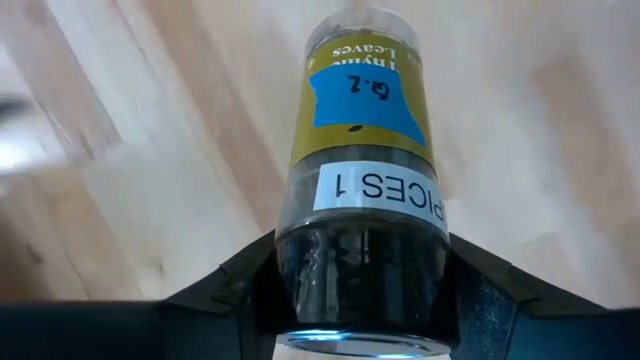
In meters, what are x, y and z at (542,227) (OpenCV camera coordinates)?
(0.127, 0.026, 0.185)

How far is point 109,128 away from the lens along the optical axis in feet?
0.703

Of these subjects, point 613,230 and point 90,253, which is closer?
point 613,230

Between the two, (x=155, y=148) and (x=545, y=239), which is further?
(x=155, y=148)

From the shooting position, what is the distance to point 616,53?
16.7 cm

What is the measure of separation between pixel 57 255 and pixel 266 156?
178 millimetres

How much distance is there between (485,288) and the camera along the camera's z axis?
0.066m

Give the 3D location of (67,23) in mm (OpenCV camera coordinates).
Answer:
(-165, -103, 207)

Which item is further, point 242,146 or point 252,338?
point 242,146

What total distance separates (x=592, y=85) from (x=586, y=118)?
1.7cm

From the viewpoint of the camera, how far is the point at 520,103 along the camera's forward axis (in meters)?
0.177

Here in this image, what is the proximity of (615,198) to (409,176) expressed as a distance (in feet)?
0.567

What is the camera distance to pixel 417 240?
0.072m

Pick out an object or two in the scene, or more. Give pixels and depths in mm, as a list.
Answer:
- small round jar (365, 180): 75 mm

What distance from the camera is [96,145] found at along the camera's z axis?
218mm

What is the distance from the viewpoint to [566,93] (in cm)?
17.3

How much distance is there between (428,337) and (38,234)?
0.285 meters

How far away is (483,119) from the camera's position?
0.181m
